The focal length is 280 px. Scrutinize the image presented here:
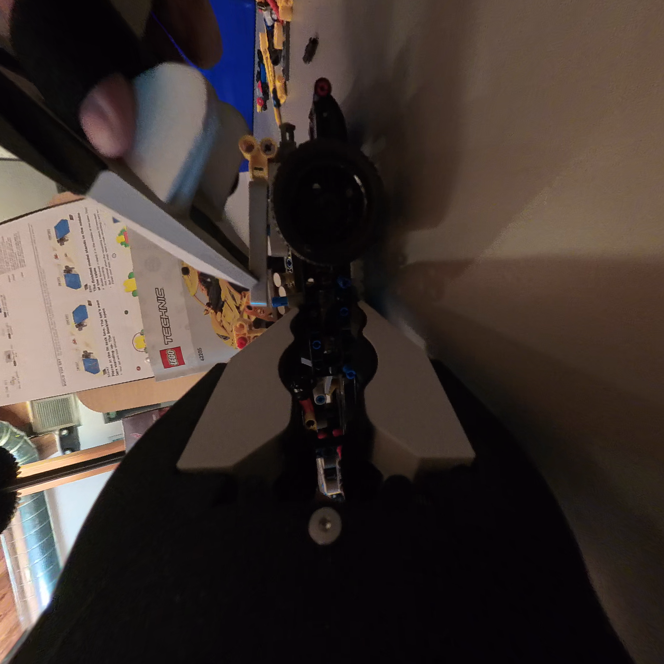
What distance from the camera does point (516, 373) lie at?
83mm

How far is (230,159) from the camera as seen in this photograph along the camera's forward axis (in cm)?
13.3

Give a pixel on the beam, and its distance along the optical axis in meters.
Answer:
(258, 222), 0.128 meters

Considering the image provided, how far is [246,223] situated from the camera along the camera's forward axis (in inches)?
15.28

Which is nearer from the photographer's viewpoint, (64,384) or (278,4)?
(278,4)

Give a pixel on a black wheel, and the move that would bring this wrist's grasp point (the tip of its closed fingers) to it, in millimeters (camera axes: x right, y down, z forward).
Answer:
(323, 201), offset (-3, -38, -42)

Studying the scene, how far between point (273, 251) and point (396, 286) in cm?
6.2

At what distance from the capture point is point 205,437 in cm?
6.9

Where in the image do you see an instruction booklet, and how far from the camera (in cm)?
(172, 323), 36.4 cm

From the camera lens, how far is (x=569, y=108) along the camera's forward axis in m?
0.06

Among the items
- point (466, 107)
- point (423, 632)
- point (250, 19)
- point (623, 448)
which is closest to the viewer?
point (423, 632)

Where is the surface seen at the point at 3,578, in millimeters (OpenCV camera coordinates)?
(-3059, 2296, 2596)

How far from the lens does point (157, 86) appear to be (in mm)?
94

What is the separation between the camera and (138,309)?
0.42m

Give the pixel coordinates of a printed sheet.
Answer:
[64,298]

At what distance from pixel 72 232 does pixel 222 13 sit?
14.21 inches

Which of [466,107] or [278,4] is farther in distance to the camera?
[278,4]

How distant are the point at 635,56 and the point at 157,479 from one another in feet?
0.41

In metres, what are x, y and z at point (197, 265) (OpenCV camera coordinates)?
(-0.059, -0.029, 0.123)

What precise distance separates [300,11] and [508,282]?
23.5 centimetres

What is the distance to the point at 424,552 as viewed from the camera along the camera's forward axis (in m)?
0.05
